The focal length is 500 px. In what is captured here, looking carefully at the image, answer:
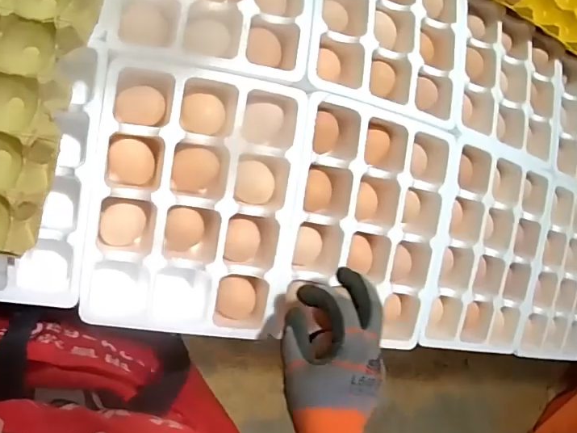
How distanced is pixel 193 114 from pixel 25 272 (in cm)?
22.2

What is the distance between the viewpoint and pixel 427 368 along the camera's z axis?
172.4 cm

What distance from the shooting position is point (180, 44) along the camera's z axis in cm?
42.7

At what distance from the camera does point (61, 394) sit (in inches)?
12.01

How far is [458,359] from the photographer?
1822mm

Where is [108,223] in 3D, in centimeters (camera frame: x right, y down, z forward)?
(-16.6, 0.4, 43.7)

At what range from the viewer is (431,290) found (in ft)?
1.794

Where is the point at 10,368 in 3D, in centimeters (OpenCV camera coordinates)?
(-20.4, 11.1, 31.4)

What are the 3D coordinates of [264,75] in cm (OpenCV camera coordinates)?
(-1.7, -13.0, 45.0)

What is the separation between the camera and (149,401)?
353 mm

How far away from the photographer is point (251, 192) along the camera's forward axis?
474 mm

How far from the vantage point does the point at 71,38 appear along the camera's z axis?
351 millimetres

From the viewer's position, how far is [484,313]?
607mm

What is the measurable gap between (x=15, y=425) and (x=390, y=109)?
1.418 ft
